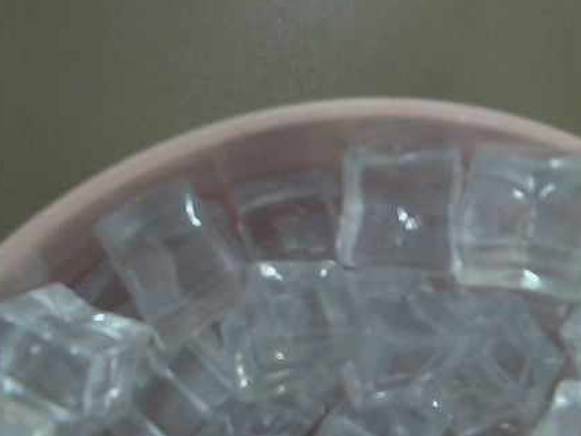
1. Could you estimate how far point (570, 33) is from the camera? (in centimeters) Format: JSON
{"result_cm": 24.1}
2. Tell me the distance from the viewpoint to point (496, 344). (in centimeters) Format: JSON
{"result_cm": 14.0}
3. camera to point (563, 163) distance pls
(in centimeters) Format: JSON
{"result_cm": 12.4}
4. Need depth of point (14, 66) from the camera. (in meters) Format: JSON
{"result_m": 0.200}
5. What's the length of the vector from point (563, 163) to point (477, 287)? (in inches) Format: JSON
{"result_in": 1.2}
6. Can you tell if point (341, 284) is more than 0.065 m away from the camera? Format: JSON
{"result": true}
